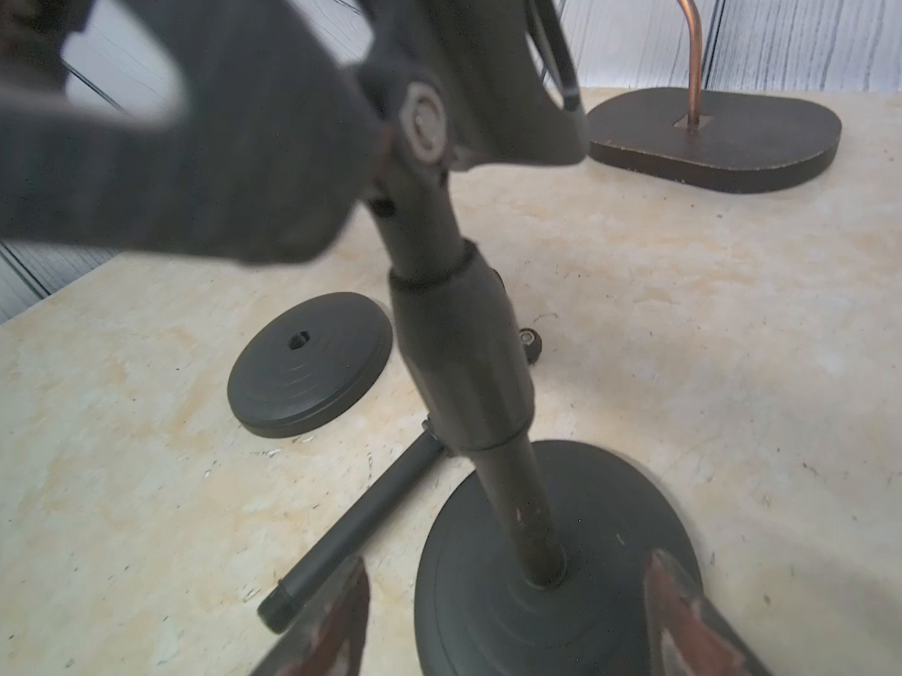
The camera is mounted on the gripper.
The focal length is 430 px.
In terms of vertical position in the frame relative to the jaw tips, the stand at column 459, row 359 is further up.
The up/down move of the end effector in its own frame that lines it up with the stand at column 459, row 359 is 4.6 cm up.
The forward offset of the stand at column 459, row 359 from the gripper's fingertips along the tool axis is 0.5 cm.
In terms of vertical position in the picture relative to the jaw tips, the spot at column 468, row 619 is further down.
